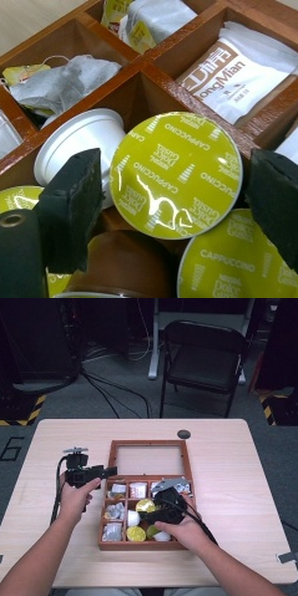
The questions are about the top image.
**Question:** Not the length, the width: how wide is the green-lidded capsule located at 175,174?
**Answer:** 5.1 cm

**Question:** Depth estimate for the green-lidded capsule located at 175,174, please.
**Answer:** 10.5 cm

